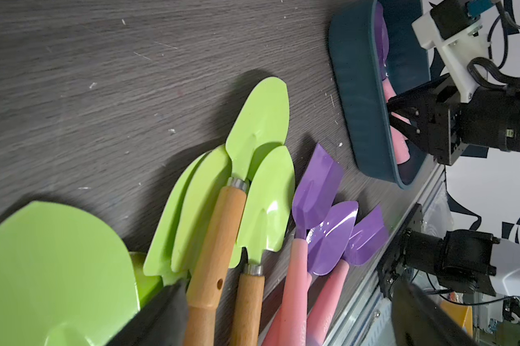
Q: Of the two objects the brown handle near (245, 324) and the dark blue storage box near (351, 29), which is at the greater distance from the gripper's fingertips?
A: dark blue storage box
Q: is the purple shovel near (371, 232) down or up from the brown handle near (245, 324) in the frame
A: up
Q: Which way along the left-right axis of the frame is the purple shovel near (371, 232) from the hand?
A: right
